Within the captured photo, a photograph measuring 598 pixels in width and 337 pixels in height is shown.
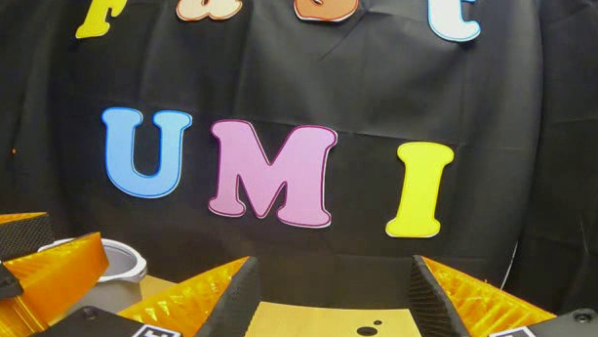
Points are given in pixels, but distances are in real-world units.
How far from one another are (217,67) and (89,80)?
1.956 ft

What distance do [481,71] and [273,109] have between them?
2.560 feet

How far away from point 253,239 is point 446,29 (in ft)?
3.567

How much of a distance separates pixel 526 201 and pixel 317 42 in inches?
39.65

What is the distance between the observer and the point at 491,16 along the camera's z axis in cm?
95.6

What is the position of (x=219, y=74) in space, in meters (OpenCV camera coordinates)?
(-0.281, -0.358, 1.015)

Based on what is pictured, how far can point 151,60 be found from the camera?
1032 millimetres

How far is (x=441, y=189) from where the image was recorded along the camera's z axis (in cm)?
97.3

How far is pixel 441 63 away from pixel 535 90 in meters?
0.409

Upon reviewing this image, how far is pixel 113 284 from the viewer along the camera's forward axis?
45.2cm

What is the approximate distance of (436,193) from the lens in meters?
0.970

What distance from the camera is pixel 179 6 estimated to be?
3.416 ft

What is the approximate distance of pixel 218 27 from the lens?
1.028 m

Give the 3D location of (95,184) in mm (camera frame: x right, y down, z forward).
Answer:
(-786, 95, 1023)

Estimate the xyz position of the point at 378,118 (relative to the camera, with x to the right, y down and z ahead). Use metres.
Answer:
(0.255, -0.180, 0.973)

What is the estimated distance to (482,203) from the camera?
946 mm

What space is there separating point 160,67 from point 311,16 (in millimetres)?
601

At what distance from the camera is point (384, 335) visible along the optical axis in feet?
2.423
